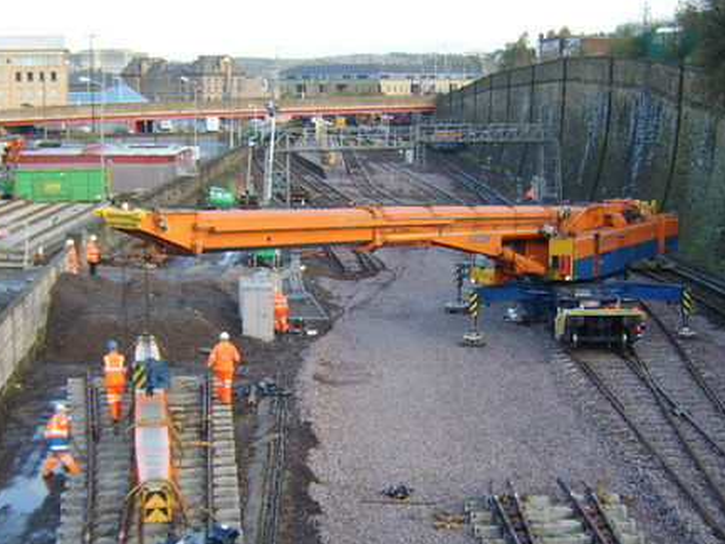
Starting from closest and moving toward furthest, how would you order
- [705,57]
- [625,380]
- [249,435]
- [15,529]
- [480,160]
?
[15,529] < [249,435] < [625,380] < [705,57] < [480,160]

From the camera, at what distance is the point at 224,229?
1712 cm

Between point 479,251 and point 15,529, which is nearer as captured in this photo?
point 15,529

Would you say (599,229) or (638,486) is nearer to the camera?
(638,486)

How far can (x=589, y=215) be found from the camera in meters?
21.6

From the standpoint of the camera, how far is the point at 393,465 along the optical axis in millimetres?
14012

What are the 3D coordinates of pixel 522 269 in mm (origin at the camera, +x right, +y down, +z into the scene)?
(3410, -48, 21222)

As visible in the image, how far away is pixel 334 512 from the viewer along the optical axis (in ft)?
40.9

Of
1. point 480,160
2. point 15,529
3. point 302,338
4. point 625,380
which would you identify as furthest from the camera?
point 480,160

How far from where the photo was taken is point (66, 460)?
1386 centimetres

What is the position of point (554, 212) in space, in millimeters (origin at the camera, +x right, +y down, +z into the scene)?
(4064, -1256, 21162)

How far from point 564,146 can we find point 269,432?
36412 millimetres

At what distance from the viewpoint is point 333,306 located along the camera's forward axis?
82.0ft

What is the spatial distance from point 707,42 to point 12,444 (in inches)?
1008

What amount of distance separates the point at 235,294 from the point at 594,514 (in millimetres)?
13832

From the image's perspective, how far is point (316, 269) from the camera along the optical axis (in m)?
29.9

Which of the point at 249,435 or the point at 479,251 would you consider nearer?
the point at 249,435

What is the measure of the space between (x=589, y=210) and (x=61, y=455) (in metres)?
12.6

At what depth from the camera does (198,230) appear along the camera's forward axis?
1684cm

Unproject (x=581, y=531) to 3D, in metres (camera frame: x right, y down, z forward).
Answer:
(2.63, 3.11, 11.87)

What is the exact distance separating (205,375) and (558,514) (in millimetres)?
8319

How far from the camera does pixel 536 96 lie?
55.2 meters

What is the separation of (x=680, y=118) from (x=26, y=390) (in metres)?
25.0
